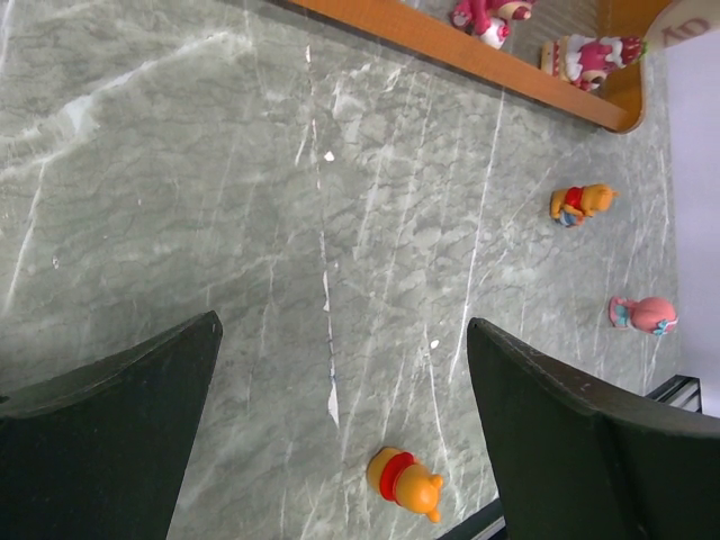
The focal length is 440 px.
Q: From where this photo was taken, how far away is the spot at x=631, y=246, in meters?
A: 0.517
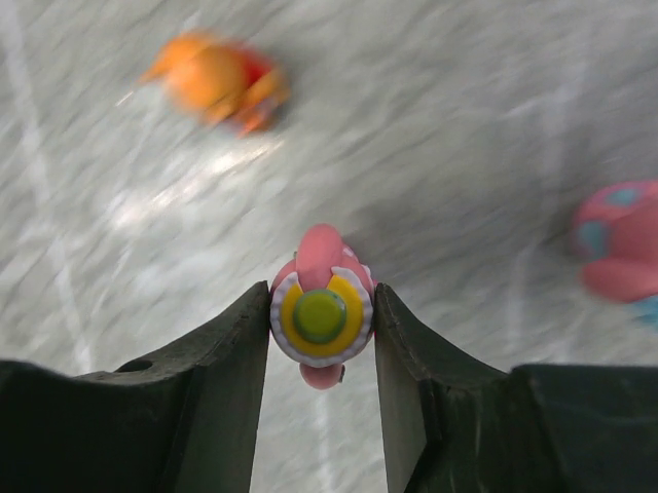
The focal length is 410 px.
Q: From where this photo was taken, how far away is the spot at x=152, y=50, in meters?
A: 0.169
